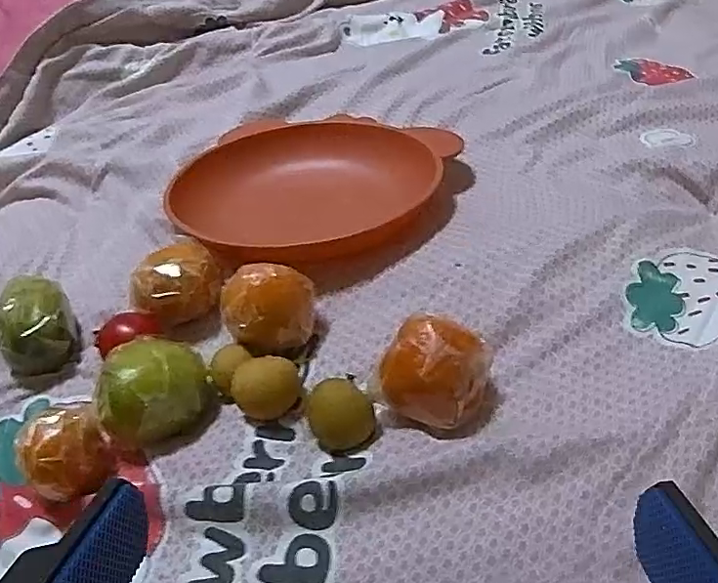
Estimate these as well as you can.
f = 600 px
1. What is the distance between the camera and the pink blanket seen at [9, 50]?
48.7 cm
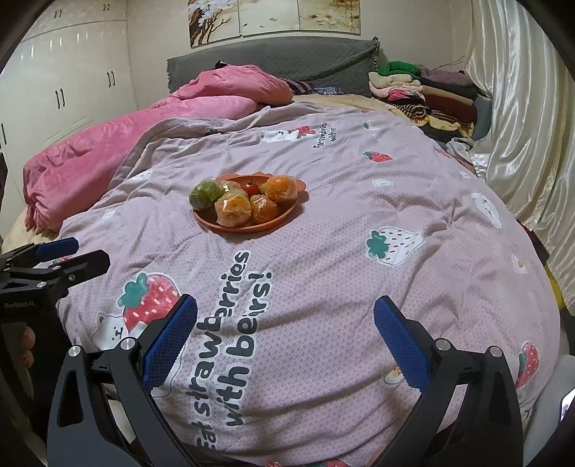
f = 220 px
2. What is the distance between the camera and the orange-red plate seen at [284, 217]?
27.6 cm
